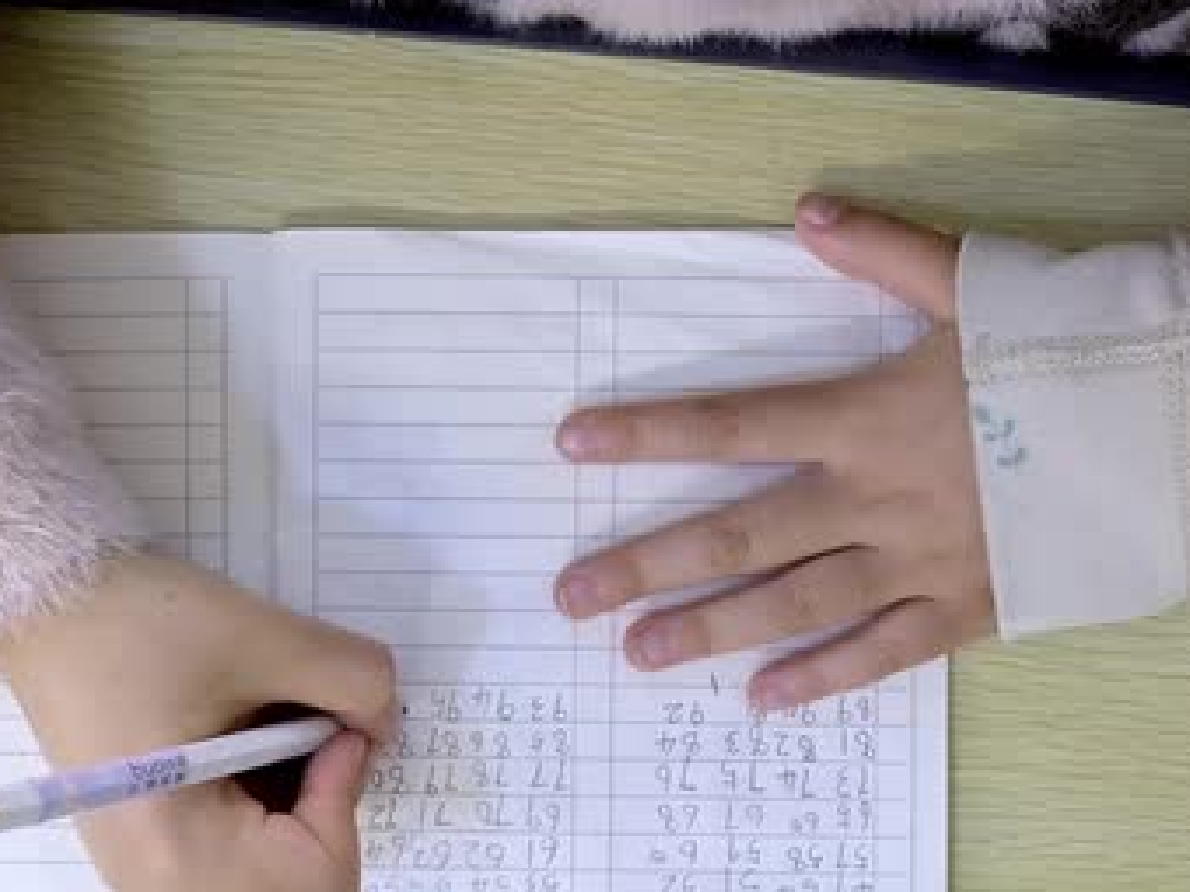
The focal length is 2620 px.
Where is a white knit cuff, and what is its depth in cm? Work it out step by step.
Location: (1083, 432)
Edge pixels: (1058, 253), (1104, 620)
Apparent size = √((1104 - 1058)² + (620 - 253)²) = 370 px
Physical size ≈ 7.4 cm
Depth = focal length · physical size / apparent size = 2620 · 7.4 / 370 = 52.4 cm
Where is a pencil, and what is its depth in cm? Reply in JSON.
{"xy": [117, 781], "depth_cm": 49.2}
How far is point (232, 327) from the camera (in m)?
0.553
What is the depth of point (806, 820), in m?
0.546
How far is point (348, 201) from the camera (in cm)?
55.1
